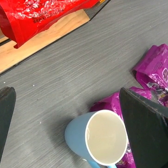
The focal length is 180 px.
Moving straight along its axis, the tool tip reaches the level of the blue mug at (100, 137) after 3 centimeters.
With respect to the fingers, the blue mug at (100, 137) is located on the right.
